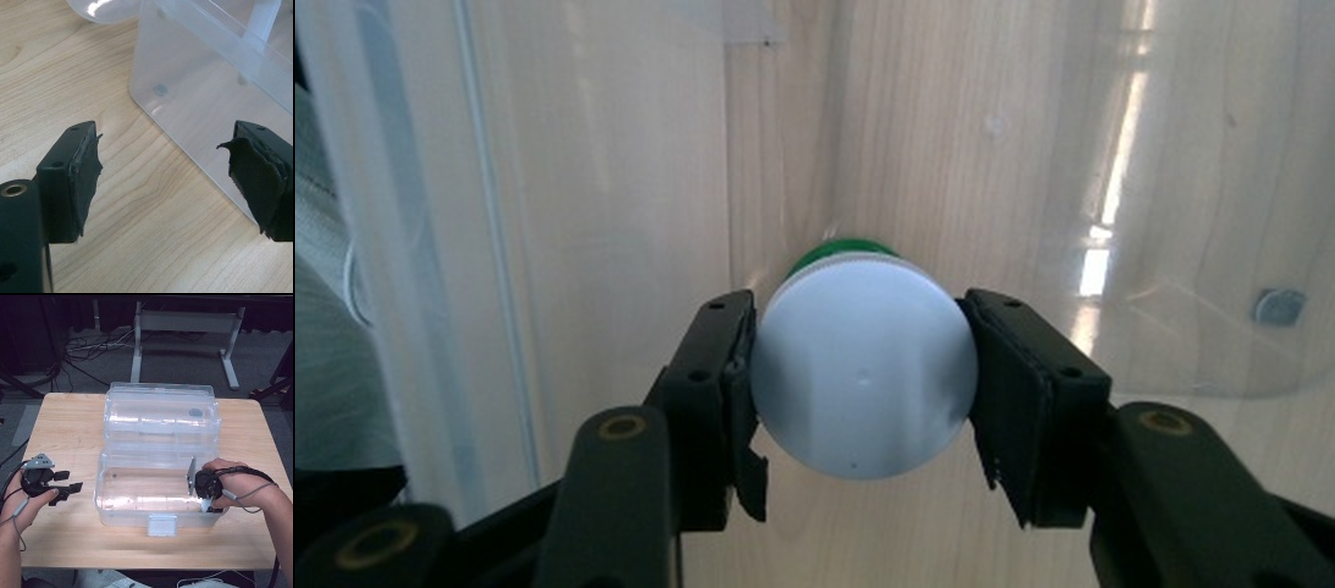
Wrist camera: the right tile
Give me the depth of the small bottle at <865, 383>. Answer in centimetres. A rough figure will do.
around 9 centimetres
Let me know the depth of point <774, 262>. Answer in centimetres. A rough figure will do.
around 15 centimetres
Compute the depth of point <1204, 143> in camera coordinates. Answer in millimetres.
around 130 millimetres
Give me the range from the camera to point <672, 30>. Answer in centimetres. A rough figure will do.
around 13 centimetres
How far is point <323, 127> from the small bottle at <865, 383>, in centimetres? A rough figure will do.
around 17 centimetres
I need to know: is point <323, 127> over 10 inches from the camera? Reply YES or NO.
NO
